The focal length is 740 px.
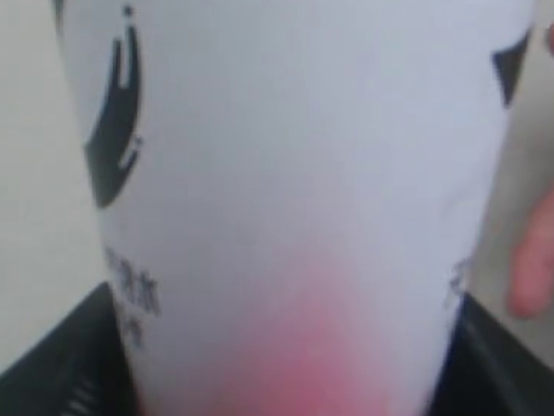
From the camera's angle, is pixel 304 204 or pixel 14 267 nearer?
pixel 304 204

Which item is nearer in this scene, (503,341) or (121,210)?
(121,210)

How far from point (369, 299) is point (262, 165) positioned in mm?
19

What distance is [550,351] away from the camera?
297mm

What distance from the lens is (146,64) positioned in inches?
2.55

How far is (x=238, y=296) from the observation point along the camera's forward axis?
7.4 centimetres

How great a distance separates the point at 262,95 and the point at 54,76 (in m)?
0.280

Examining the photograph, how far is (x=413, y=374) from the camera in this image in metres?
0.087

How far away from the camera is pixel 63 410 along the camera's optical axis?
3.26 inches

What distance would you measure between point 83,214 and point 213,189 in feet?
0.846

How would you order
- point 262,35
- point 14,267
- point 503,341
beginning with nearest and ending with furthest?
point 262,35 → point 503,341 → point 14,267

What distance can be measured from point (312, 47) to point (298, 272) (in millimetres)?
22

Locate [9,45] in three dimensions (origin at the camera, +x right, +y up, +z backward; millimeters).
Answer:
(-118, 72, -325)

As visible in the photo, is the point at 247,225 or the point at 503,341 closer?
the point at 247,225

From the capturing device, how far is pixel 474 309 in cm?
10.9

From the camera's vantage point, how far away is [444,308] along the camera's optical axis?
3.41 inches

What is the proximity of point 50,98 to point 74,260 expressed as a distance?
0.232 feet

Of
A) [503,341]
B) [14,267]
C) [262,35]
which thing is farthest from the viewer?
[14,267]

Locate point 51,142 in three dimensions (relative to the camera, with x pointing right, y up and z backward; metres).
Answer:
(-0.097, 0.028, -0.319)

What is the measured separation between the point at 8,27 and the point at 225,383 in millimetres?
288

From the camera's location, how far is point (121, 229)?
0.077 meters

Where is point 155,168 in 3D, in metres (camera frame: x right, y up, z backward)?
(-0.011, 0.004, -0.070)

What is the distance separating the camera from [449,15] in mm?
63
